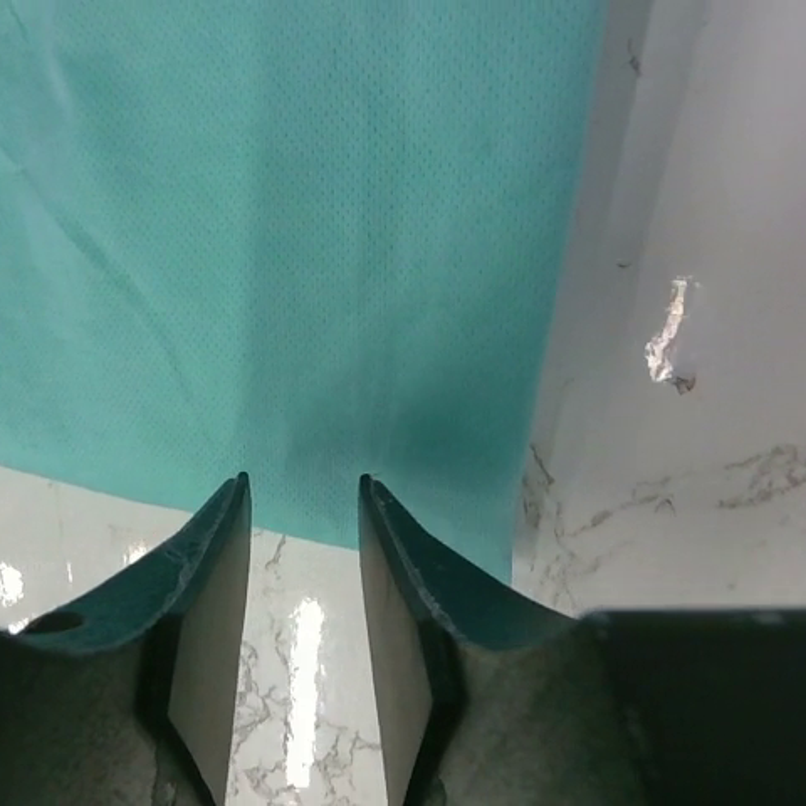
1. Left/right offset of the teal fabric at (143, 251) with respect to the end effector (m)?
0.037 left
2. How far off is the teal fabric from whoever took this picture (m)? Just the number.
0.153
